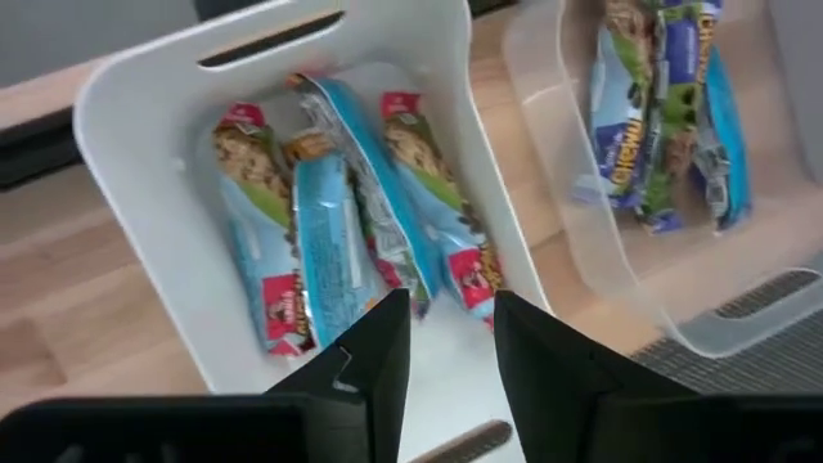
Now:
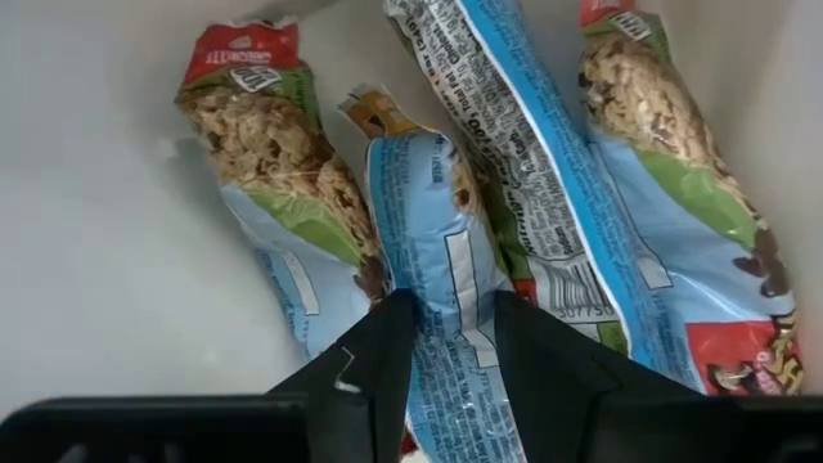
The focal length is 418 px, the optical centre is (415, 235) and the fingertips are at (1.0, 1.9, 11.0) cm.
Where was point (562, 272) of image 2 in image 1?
[385, 227]
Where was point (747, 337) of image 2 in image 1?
[470, 257]
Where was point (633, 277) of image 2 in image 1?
[420, 233]
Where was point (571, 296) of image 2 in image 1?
[391, 241]
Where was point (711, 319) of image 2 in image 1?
[455, 251]
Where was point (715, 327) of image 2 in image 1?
[458, 255]
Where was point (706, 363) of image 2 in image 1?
[457, 274]
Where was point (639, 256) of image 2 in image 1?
[424, 223]
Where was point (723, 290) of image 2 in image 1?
[456, 235]
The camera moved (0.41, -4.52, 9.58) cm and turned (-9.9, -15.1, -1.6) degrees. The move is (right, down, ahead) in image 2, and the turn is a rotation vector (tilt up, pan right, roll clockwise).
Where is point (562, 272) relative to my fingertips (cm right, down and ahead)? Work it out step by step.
Match in image 1: (385, 227)
Lens distortion: small
Without the rotation = (385, 227) rotated by (9.9, 15.1, 1.6) degrees = (498, 153)
Shift in y = 153 - 272 = -119 px
Pixels from centre = 153 - 235 = -82 px
Depth = (focal length * move down - pixels from centre * move ahead) / shift = (418 * (-4.52) - (-82) * 9.58) / (-119) = (-1889.36 - (-785.56)) / (-119) = -1103.8 / (-119) = 9.3 cm
Right of the camera = (x - centre x) * depth / focal length = (562 - 415) * 9.3 / 418 = 3.3 cm
Down from the camera = (y - centre y) * depth / focal length = (272 - 235) * 9.3 / 418 = 0.8 cm
Offset = (right, down, depth) - fingertips = (3.3, 0.8, 9.3) - (1.0, 1.9, 11.0) = (2.3, -1.1, -1.7) cm
Between the fingers? maybe
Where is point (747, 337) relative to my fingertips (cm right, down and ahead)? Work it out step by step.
Match in image 1: (470, 257)
Lens distortion: small
Without the rotation = (470, 257) rotated by (9.9, 15.1, 1.6) degrees = (590, 186)
Shift in x = 590 - 747 = -157 px
Pixels from centre = 590 - 415 = 175 px
Depth = (focal length * move right - pixels from centre * move ahead) / shift = (418 * 0.41 - 175 * 9.58) / (-157) = (171.38 - 1676.5) / (-157) = -1505.12 / (-157) = 9.6 cm
Right of the camera ≈ 7.8 cm
Down from the camera ≈ 2.4 cm
Offset = (right, down, depth) - fingertips = (7.8, 2.4, 9.6) - (1.0, 1.9, 11.0) = (6.8, 0.5, -1.4) cm
Between the fingers? no
